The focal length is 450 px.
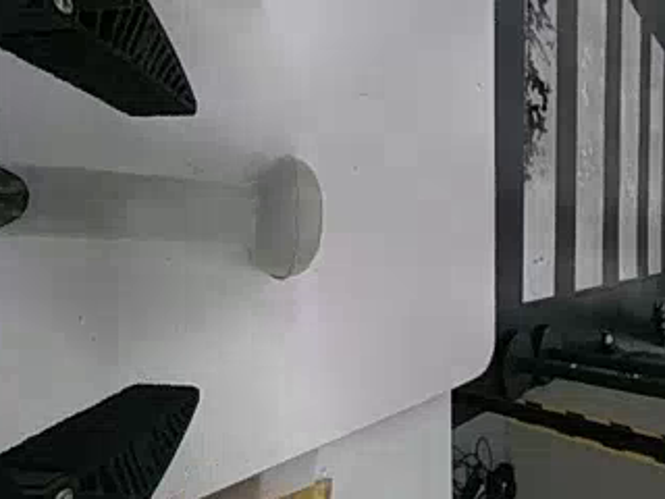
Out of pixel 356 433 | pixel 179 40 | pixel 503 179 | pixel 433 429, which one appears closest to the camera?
pixel 179 40

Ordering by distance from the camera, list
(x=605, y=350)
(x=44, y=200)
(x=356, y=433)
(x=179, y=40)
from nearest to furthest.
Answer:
(x=44, y=200) < (x=179, y=40) < (x=356, y=433) < (x=605, y=350)

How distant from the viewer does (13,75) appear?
0.214 m

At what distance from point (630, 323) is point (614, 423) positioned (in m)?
2.204

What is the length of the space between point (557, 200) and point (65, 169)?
8.833 ft

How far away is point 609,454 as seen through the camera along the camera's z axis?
175.9 centimetres

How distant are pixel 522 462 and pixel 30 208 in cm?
231.0

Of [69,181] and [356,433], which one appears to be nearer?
[69,181]

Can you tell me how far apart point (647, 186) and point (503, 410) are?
365.4cm

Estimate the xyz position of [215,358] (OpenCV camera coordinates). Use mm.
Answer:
(-71, 67, 282)

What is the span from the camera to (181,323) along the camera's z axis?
268 mm

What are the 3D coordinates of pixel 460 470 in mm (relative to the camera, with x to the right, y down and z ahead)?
(529, 915, 1823)

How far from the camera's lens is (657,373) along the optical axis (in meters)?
1.992

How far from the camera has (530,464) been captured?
6.542ft

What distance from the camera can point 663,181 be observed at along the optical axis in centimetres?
433.9

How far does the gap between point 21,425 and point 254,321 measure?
0.420ft

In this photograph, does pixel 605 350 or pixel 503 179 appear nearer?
pixel 503 179

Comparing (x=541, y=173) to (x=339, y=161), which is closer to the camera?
(x=339, y=161)

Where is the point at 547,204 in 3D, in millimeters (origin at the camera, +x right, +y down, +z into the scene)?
(1183, -246, 2394)

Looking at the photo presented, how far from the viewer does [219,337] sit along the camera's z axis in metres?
0.284

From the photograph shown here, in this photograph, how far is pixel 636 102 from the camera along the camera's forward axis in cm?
359.8

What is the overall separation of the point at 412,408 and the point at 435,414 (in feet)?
0.157

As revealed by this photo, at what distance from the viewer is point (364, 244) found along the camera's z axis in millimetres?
366
